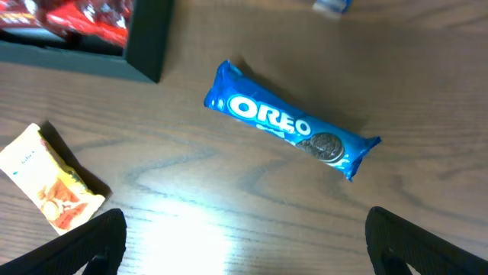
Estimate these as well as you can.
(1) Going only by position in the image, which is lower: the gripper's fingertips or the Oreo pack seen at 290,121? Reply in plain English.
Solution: In the image, the gripper's fingertips appear lower than the Oreo pack seen at 290,121.
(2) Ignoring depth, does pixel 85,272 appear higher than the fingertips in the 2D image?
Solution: No.
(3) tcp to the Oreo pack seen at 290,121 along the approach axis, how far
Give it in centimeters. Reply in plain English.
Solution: Along the gripper's pointing direction, the Oreo pack seen at 290,121 lies ahead of the fingertips by 16.0 centimeters.
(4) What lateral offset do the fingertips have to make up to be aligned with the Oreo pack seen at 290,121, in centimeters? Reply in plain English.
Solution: With respect to the gripper tips, the lateral displacement of the Oreo pack seen at 290,121 is 4.7 centimeters right.
